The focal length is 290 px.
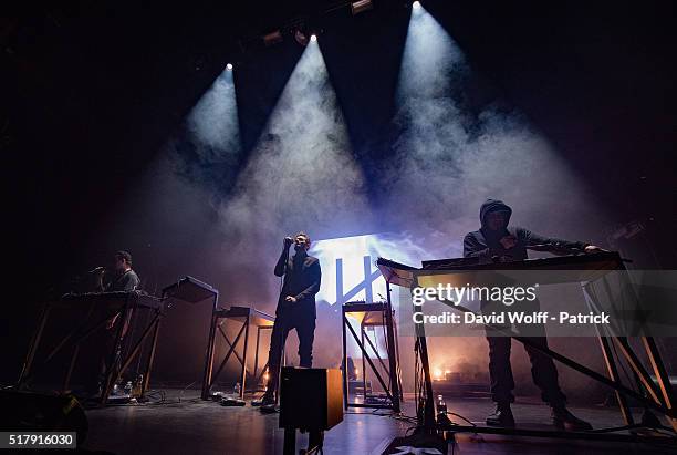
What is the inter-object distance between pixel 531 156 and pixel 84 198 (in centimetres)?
902

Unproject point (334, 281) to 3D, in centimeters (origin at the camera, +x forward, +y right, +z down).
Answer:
(616, -8, 116)

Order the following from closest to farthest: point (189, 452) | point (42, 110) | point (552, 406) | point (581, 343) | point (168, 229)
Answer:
point (189, 452), point (552, 406), point (581, 343), point (42, 110), point (168, 229)

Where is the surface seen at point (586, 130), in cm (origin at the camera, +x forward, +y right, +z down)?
(501, 432, -169)

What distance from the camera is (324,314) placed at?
19.5ft

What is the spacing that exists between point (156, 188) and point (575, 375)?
333 inches

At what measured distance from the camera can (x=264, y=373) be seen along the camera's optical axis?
4.77 metres

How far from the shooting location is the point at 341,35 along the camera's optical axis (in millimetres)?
6246

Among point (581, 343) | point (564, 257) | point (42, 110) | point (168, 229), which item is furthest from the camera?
point (168, 229)

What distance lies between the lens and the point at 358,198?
22.2 ft

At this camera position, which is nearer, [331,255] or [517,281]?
[517,281]

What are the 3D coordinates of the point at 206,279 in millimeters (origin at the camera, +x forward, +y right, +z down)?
(6746, -3100, 1219)

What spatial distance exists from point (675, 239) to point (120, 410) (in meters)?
6.53

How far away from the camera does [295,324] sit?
324 centimetres

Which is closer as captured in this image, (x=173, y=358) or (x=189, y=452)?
(x=189, y=452)

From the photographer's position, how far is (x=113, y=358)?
274 centimetres

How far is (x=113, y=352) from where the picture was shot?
2818 mm

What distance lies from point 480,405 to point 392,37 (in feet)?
22.2

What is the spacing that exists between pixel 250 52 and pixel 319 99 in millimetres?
1861

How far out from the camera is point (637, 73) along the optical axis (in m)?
4.45

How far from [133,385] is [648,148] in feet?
27.4

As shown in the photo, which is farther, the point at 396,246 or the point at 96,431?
the point at 396,246

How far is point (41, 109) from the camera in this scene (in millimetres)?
5117
